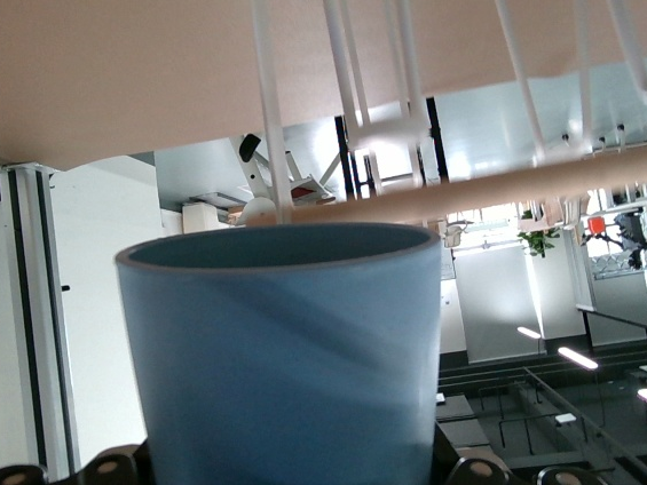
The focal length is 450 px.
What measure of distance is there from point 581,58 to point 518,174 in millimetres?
427

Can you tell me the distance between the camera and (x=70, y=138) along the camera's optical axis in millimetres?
486

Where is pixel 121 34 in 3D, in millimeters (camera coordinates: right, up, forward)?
(-142, 146, 314)

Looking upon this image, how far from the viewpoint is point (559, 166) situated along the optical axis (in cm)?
14.1

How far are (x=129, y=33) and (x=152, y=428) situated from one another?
30.6 cm

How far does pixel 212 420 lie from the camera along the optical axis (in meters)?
0.082

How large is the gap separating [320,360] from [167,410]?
0.033 meters

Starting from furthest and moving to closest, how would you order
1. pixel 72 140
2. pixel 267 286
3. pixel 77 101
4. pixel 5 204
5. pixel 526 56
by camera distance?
pixel 5 204
pixel 72 140
pixel 526 56
pixel 77 101
pixel 267 286

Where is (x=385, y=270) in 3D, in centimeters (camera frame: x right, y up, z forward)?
(1.1, -0.5, 8.1)

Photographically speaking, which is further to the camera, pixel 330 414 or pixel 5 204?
pixel 5 204

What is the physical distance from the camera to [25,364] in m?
0.531

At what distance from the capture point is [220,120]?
49.7cm

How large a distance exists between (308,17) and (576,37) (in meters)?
0.272

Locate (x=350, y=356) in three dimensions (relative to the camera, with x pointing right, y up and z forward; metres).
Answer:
(0.005, -0.021, 0.080)

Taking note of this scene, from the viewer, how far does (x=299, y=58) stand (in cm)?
38.4

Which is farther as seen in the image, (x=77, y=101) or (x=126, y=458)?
(x=77, y=101)

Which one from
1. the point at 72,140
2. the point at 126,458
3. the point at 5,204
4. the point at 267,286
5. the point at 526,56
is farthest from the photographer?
the point at 5,204

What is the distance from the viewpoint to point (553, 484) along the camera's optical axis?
0.097 meters

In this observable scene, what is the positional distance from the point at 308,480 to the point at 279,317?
0.110 feet

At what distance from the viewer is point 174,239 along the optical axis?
0.119m

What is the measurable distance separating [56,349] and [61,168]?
0.229 metres

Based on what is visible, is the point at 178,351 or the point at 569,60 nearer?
the point at 178,351

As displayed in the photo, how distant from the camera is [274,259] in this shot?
0.140 metres
